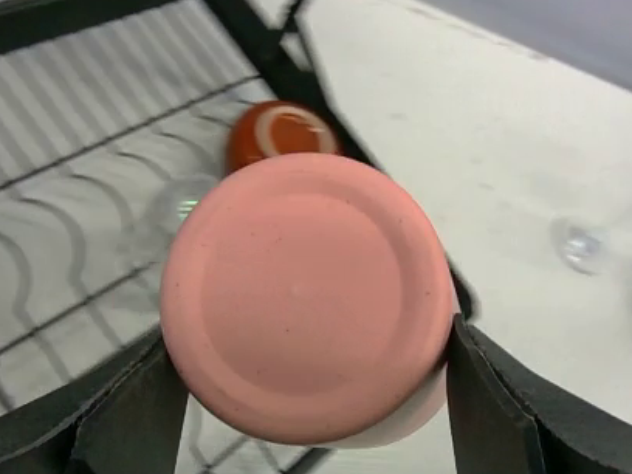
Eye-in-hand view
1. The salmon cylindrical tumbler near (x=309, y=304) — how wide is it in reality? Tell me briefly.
6 centimeters or so.
